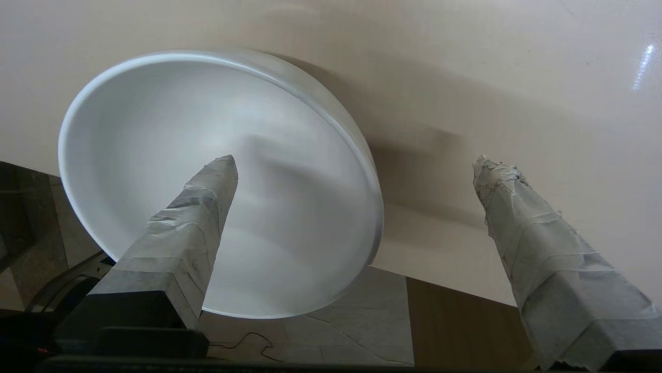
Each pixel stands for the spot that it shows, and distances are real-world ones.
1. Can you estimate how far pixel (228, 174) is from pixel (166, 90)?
approx. 4.2 cm
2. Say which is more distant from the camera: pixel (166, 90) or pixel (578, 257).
pixel (166, 90)
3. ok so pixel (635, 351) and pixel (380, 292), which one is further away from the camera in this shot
pixel (380, 292)
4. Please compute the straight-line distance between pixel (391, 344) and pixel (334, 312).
approx. 37.3 cm
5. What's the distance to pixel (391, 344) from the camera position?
approx. 171.0 cm
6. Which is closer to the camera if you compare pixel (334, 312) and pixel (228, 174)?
pixel (228, 174)
